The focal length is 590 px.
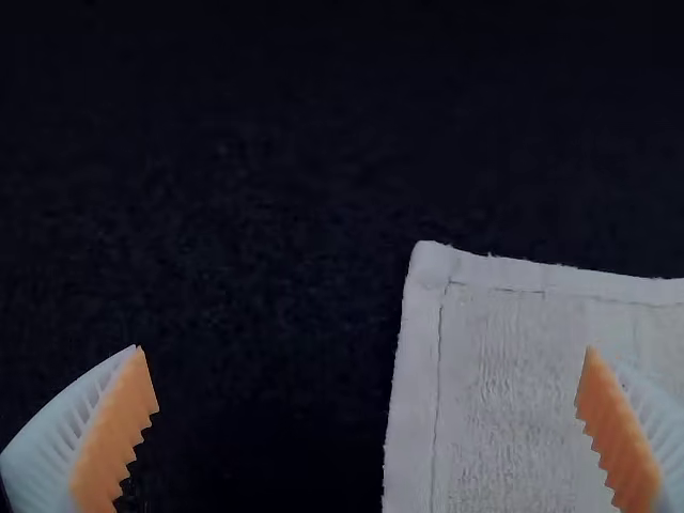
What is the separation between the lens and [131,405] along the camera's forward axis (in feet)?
0.37

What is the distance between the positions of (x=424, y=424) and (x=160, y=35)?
0.16m

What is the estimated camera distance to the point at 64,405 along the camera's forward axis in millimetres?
97

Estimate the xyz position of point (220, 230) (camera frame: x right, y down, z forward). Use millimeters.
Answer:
(-45, -11, 170)

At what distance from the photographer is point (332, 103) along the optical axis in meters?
0.19

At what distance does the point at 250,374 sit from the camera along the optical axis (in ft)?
0.52

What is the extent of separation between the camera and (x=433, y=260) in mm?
174

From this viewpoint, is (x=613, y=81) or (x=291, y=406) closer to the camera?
(x=291, y=406)

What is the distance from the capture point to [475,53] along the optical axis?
208 mm

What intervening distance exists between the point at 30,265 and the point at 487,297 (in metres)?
0.14

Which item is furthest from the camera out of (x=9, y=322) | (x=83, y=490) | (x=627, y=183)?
(x=627, y=183)

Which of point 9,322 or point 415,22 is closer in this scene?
point 9,322

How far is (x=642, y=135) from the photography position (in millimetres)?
209

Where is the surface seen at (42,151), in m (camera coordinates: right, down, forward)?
(-0.115, -0.040, 0.170)

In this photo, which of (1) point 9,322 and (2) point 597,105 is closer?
(1) point 9,322

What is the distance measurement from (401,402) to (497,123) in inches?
4.02

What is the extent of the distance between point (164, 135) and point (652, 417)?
163 mm

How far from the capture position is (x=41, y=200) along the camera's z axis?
0.538 feet

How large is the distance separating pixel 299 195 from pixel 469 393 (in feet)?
0.26

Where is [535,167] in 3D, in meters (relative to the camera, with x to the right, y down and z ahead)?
(0.056, -0.035, 0.195)

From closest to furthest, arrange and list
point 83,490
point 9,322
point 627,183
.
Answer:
point 83,490
point 9,322
point 627,183

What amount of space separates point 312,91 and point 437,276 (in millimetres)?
76

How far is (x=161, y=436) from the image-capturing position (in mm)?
149
